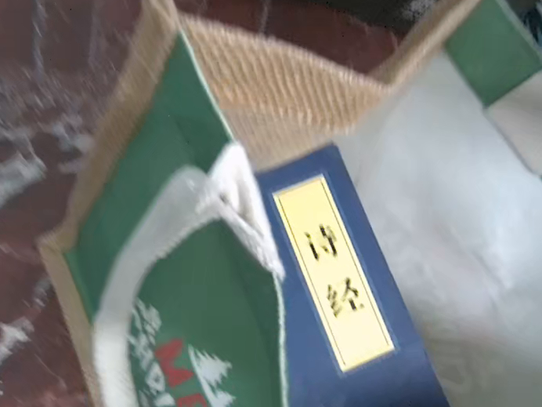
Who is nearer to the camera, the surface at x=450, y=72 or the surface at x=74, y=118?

The surface at x=450, y=72.

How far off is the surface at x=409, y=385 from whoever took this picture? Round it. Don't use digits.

Eleven inches.

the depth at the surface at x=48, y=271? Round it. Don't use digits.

Thirteen inches.

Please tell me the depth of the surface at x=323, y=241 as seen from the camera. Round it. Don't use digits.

Eleven inches.

